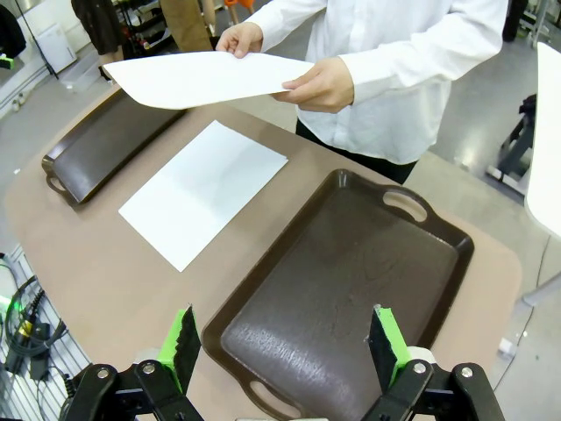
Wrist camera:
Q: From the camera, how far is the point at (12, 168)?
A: 84.4 in
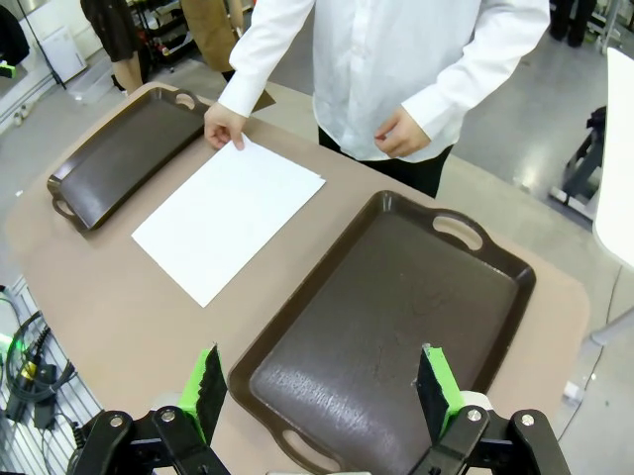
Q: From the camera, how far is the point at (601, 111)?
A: 50.5 in
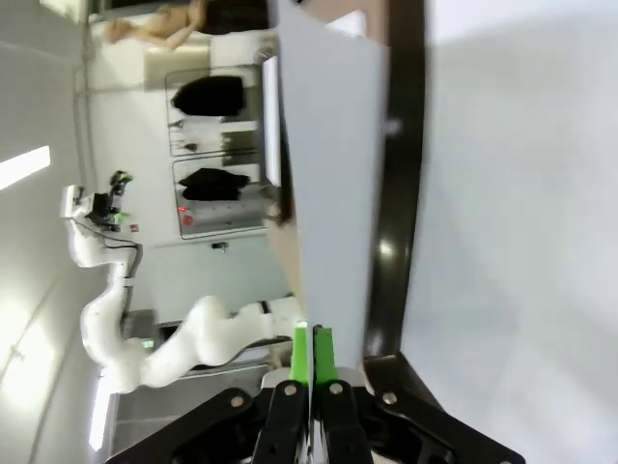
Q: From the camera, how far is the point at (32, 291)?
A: 88.2 in
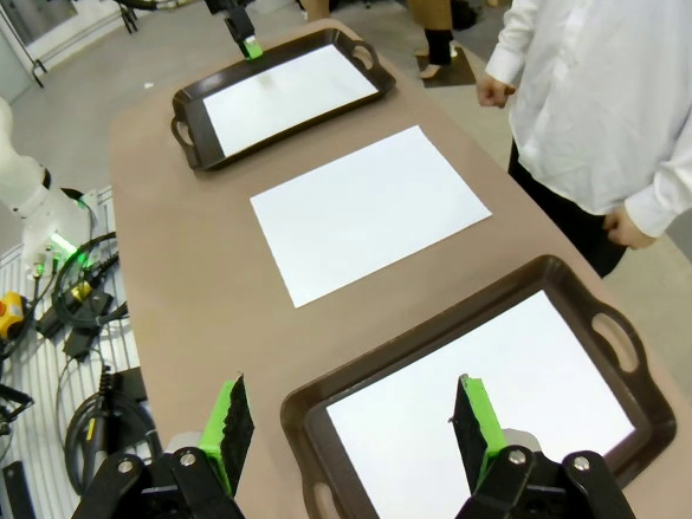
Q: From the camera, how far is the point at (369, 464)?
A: 16.7 in
